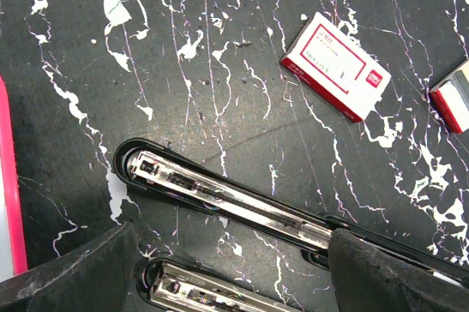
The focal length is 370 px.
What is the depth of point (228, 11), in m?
0.237
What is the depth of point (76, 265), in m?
0.100
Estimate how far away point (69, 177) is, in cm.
21.8
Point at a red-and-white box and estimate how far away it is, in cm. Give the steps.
Position in the image: (326, 59)
Edge pixels: (298, 36), (377, 101)
Size in the image = sqrt((377 - 298)^2 + (101 - 36)^2) = 102 px
True size: about 6.9 cm
Distance from the camera = focal length * true size / size in the image = 370 * 6.9 / 102 = 25.0 cm
